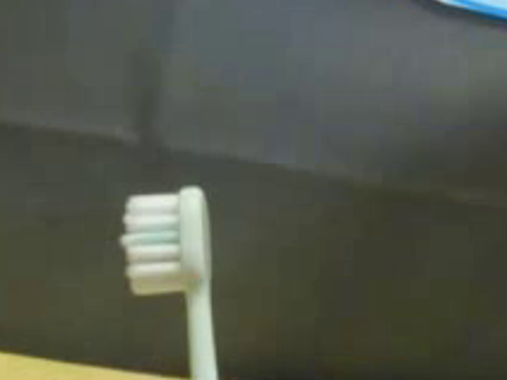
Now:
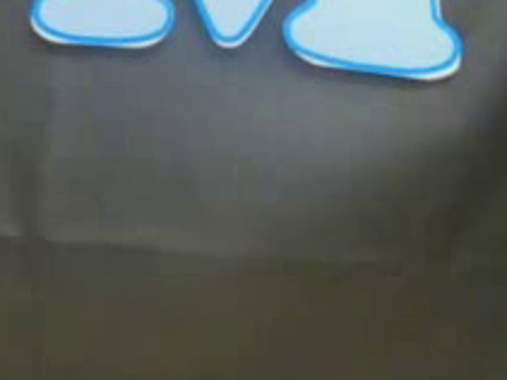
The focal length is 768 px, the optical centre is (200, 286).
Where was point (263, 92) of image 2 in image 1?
[387, 24]
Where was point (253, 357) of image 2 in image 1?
[352, 283]
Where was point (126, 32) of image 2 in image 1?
out of view
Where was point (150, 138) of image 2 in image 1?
[274, 59]
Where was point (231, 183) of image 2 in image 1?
[350, 111]
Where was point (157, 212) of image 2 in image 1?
[274, 133]
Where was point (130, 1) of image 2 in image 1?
out of view
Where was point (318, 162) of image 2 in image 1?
[437, 98]
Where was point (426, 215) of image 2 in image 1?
out of view
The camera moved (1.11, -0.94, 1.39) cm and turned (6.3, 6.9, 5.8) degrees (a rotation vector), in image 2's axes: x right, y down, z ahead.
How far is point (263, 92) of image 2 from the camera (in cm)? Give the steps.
Match in image 1: (387, 24)
Lens distortion: too large to triangulate
Depth by eye ~ 71.1 cm
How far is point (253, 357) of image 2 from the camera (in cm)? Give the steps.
Match in image 1: (352, 283)
Lens distortion: too large to triangulate
Depth by eye ~ 77.4 cm
